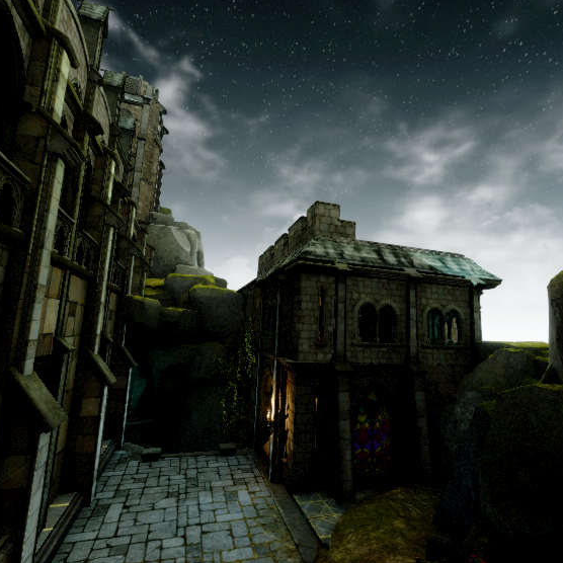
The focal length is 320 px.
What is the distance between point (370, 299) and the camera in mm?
14882

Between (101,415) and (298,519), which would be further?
(101,415)

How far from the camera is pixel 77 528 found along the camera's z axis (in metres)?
11.2

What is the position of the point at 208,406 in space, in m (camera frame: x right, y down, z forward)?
(-5.07, 8.75, 22.91)

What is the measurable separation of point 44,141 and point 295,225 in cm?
1340

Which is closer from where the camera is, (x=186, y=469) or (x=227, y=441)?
(x=186, y=469)

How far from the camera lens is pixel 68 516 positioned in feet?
36.5

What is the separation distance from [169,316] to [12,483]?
51.4 feet

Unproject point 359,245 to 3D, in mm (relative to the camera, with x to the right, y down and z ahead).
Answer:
(4054, -1841, 16418)

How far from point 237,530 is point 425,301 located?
1235 centimetres

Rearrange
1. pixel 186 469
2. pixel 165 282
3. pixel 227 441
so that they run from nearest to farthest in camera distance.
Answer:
pixel 186 469, pixel 227 441, pixel 165 282

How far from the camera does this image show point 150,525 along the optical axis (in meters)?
11.5

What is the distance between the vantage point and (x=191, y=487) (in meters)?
14.2

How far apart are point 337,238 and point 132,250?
12.2 m

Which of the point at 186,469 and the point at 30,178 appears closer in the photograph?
the point at 30,178

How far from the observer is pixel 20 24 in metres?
7.95

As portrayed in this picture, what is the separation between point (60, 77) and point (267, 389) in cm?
1575

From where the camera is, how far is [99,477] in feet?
48.6

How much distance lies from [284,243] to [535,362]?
49.4ft

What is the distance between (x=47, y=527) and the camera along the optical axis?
10.4 m

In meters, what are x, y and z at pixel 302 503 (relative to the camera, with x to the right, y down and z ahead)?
(0.83, 8.56, 12.46)

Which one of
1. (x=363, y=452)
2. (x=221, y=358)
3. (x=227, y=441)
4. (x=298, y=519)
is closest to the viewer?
(x=298, y=519)

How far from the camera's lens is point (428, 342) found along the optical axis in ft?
50.6
